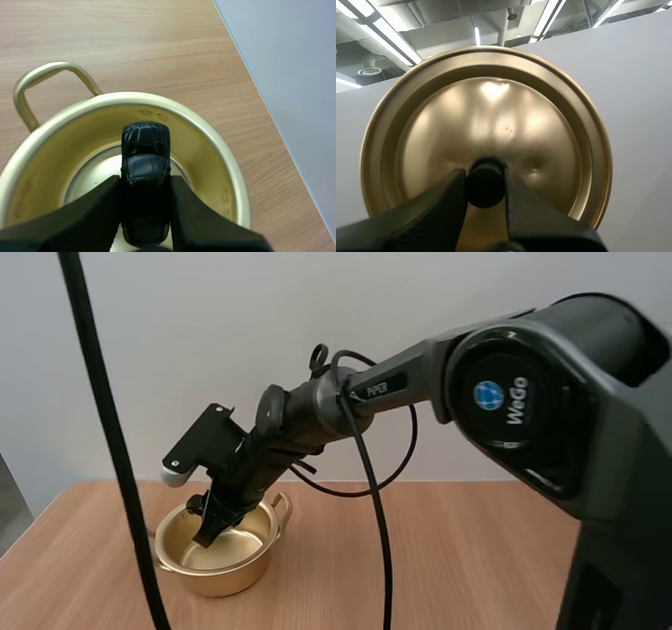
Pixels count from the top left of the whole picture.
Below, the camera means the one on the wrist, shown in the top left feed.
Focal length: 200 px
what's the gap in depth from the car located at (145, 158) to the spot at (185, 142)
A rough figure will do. 3 inches
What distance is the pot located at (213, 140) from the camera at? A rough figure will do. 6 inches
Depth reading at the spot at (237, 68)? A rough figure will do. 11 inches
